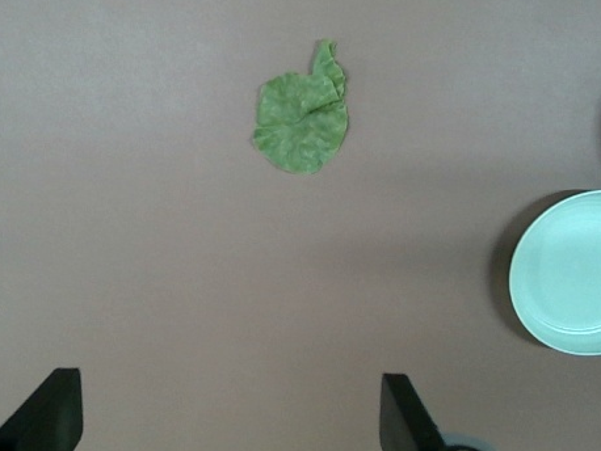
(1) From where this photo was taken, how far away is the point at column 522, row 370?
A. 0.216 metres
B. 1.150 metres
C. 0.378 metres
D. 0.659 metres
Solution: D
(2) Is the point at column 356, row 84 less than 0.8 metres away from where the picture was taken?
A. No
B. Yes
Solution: B
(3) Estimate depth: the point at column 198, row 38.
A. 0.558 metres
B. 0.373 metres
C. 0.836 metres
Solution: A
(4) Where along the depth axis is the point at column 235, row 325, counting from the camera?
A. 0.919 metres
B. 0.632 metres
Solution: B
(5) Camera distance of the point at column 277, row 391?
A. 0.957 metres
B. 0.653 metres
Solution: B
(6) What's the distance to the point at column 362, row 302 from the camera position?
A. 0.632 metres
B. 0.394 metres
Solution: A
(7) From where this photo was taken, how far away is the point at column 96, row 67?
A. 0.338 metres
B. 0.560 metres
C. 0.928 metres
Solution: B
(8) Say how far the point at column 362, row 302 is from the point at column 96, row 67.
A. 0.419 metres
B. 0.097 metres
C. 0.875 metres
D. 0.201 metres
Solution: A
